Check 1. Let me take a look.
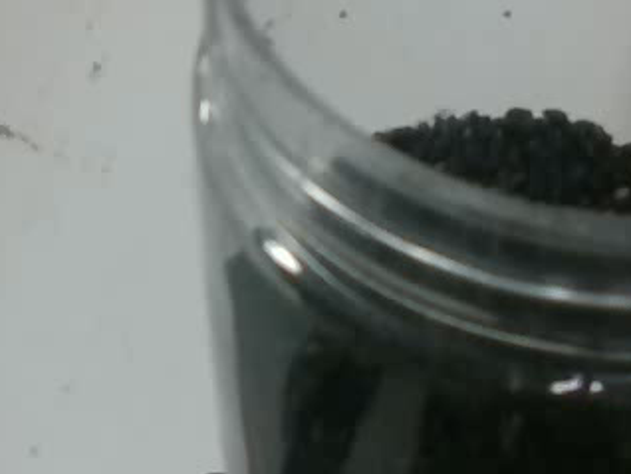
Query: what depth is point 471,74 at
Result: 33.7 cm
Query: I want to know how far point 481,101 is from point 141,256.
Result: 15.4 cm
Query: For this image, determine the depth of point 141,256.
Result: 43.5 cm
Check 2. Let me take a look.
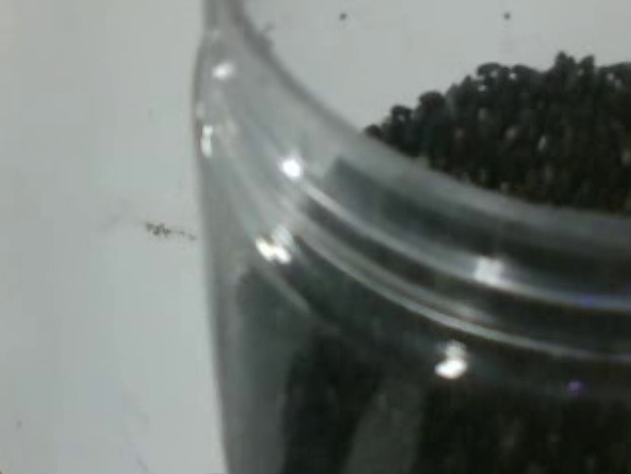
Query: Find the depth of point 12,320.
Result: 63.0 cm
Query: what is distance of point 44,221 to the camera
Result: 58.8 cm
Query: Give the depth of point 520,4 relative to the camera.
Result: 32.9 cm
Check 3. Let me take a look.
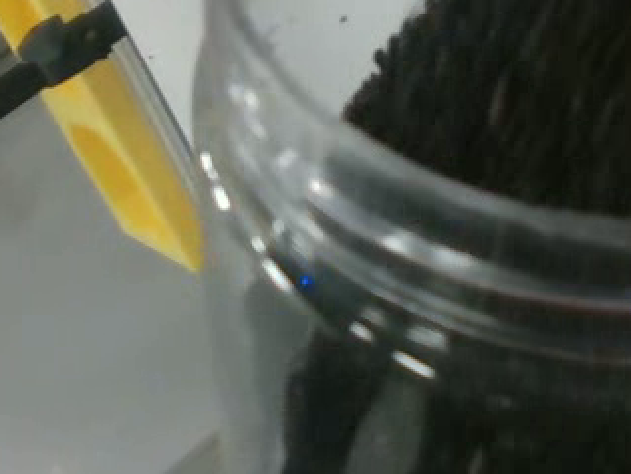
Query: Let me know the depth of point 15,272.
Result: 140.5 cm
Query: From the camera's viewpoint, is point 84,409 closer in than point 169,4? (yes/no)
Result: no
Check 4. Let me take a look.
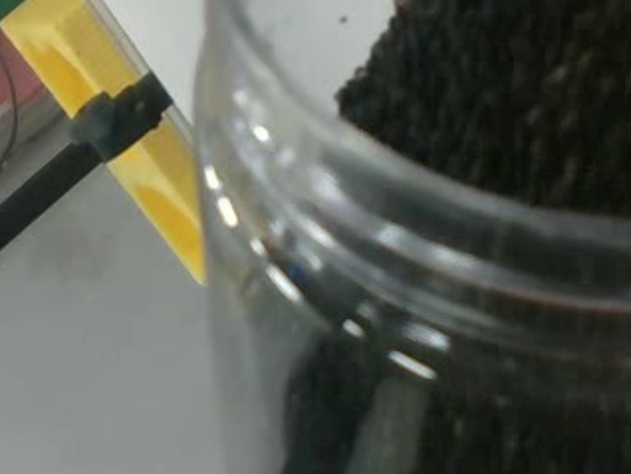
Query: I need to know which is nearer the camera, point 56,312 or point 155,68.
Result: point 155,68
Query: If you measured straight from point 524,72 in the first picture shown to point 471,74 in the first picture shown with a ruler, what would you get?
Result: 1.5 cm
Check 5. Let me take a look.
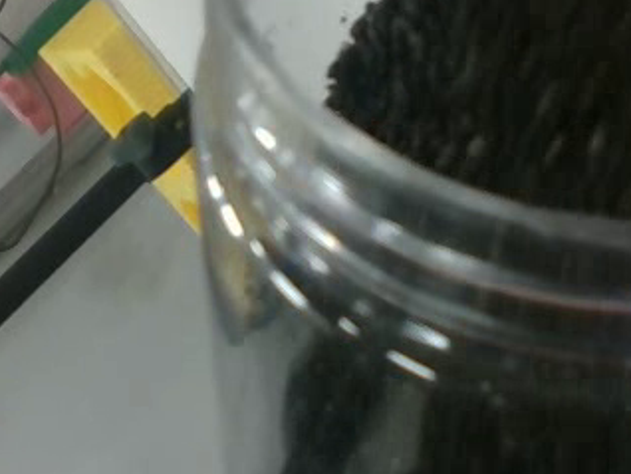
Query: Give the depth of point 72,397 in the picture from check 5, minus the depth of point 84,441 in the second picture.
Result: 84.3 cm
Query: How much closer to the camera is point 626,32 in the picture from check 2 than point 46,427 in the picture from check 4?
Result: 99.3 cm
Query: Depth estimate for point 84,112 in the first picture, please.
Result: 46.9 cm
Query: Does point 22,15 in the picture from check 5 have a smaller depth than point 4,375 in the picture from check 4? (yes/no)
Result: no
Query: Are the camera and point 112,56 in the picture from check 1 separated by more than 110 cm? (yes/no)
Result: no
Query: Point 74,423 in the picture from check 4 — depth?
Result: 129.9 cm
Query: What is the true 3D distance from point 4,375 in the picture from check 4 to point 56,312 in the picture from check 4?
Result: 10.7 cm
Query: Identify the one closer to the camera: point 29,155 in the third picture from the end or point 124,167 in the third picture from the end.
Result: point 124,167 in the third picture from the end
